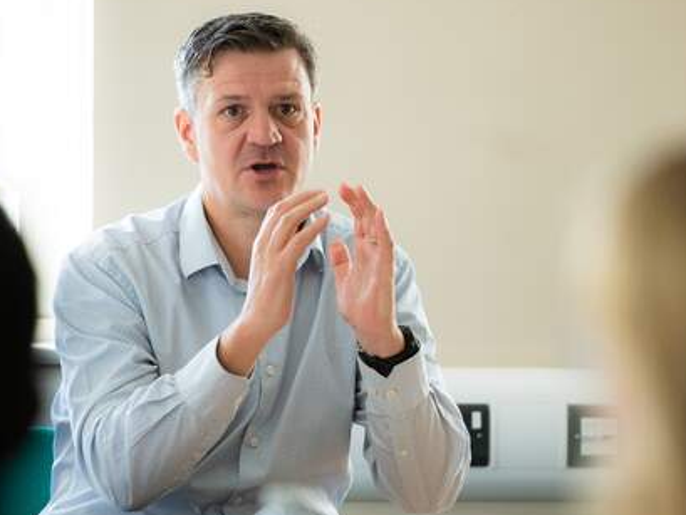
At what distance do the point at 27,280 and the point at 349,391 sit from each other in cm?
386

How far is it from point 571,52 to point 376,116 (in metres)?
0.48

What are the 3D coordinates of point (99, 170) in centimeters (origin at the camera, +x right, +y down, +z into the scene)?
(-54, -19, 726)

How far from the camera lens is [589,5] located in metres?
7.42

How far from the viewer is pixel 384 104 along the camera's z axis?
7.34 m

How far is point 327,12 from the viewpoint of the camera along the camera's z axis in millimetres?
7281

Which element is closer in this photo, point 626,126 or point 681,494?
point 681,494

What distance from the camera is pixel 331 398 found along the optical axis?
18.8ft

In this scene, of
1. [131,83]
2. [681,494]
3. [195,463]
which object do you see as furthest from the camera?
[131,83]

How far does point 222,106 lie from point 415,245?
1.52 meters

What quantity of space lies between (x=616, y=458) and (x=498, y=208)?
5140mm

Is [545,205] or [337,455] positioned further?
[545,205]

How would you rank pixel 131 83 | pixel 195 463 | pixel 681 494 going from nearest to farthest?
1. pixel 681 494
2. pixel 195 463
3. pixel 131 83

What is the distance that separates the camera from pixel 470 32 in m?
7.37

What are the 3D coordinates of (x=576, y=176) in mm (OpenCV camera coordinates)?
(533, -184, 7426)

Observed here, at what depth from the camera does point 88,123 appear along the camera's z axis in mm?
7360

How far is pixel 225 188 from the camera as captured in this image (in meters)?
5.91

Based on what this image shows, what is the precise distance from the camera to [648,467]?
2213mm

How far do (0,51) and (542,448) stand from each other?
154cm

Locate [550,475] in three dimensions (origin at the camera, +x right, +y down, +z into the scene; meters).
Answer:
(0.48, 0.50, 7.46)

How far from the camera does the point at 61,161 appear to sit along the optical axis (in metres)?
7.46

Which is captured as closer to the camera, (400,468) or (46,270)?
(400,468)

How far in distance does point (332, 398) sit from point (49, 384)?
172 cm
